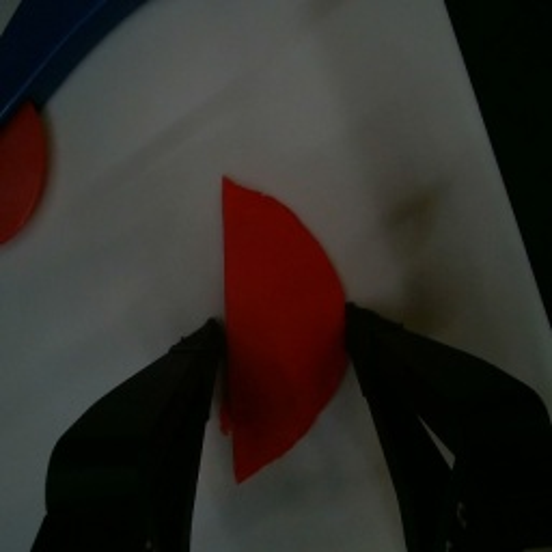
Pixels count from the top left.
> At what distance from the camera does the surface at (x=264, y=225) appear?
The z-distance from the camera to the surface at (x=264, y=225) is 139 mm.
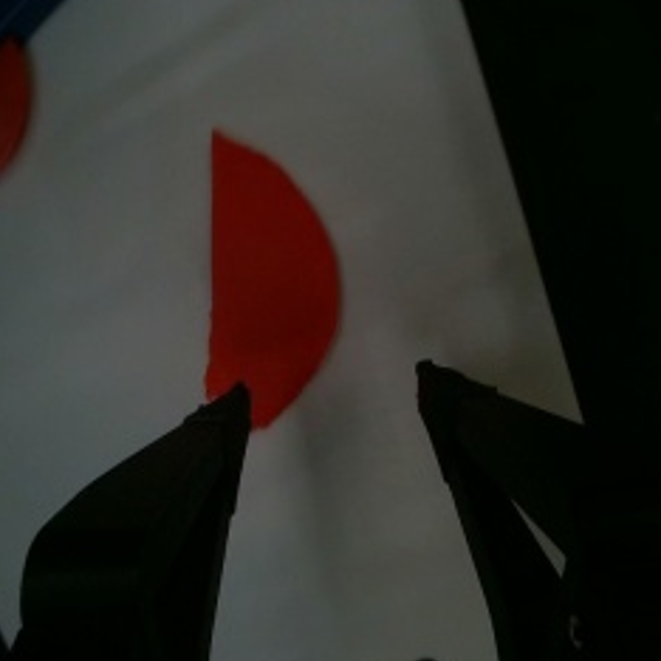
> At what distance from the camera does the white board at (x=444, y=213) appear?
The z-distance from the camera to the white board at (x=444, y=213) is 186 mm.
